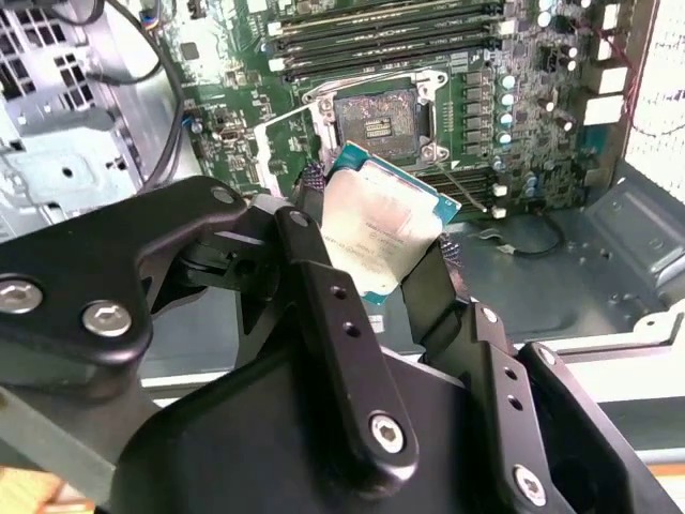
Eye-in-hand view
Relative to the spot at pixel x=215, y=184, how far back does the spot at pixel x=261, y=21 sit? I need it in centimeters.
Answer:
17.1 cm more distance.
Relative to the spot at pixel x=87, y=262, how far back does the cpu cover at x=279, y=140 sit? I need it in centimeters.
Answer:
25.5 cm more distance.
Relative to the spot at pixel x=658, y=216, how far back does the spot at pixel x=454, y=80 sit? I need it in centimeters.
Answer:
4.9 cm more distance.
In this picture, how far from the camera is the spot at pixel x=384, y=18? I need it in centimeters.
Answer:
Approximately 27.2 cm.
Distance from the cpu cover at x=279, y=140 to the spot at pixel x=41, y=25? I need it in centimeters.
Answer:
Around 16.7 cm, point to point.
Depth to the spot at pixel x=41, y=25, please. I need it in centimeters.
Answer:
Close to 26.9 cm.
